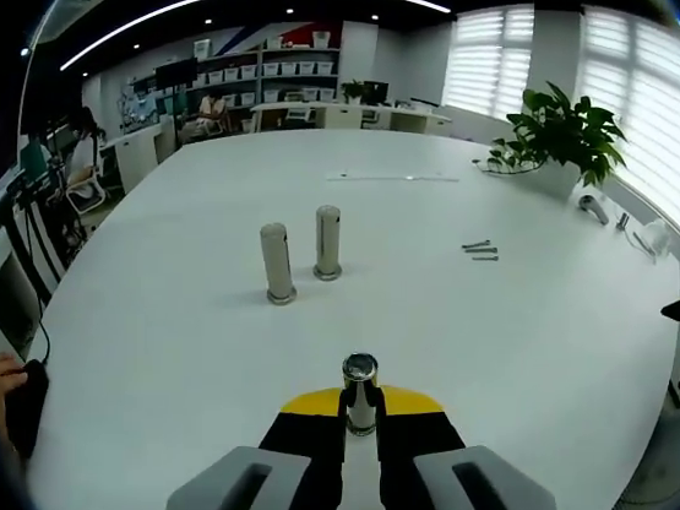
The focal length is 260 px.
The 3D distance between the spot at pixel (335, 108) and the spot at pixel (467, 137) comes to 1.9 m.
Between the spot at pixel (516, 91) and the spot at pixel (495, 351), the more distant from the lens is the spot at pixel (516, 91).
Between the spot at pixel (261, 319) and the spot at pixel (467, 137), the lens is nearest to the spot at pixel (261, 319).
